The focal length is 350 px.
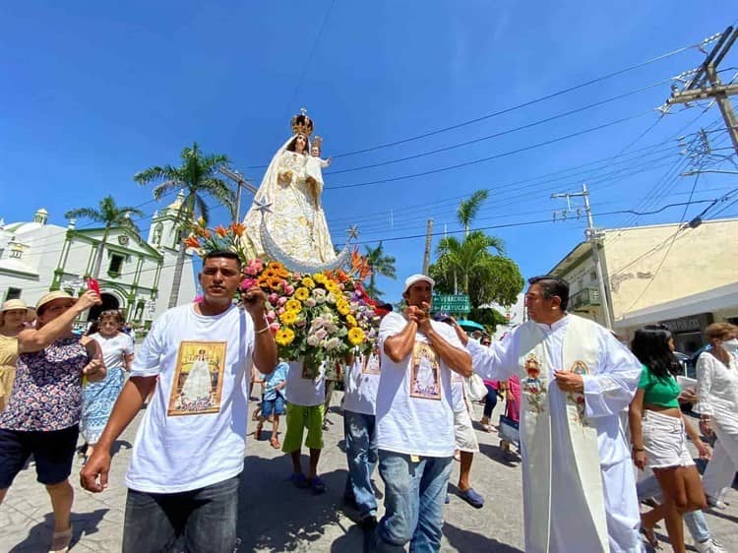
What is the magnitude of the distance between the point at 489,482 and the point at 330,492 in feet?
6.54

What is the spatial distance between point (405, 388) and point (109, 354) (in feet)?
13.6

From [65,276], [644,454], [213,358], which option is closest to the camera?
[213,358]

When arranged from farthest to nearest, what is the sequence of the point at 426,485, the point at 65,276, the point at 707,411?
the point at 65,276 → the point at 707,411 → the point at 426,485

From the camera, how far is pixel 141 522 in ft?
5.25

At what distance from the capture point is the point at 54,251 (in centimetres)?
2633

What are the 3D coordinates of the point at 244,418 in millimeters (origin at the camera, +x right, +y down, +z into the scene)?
(-699, 799, 1939)

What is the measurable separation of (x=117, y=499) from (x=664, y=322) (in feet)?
67.9

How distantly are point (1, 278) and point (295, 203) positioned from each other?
1201 inches

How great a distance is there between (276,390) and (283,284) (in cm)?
345

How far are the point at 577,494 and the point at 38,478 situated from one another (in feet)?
11.7

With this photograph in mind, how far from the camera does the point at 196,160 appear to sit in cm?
1709

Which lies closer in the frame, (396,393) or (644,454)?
(396,393)

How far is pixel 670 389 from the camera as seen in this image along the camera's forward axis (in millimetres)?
2930

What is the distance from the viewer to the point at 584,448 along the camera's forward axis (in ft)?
7.29

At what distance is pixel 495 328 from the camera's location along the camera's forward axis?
85.3ft

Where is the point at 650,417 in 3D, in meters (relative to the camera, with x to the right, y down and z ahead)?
(2.37, 1.19, 2.90)

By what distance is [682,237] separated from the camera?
2045 centimetres

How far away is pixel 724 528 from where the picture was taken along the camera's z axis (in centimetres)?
332

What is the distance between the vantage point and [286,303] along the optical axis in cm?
251

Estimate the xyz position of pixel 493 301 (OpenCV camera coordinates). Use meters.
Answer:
(8.59, 1.73, 23.83)

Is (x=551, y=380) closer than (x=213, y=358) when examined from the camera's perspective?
No
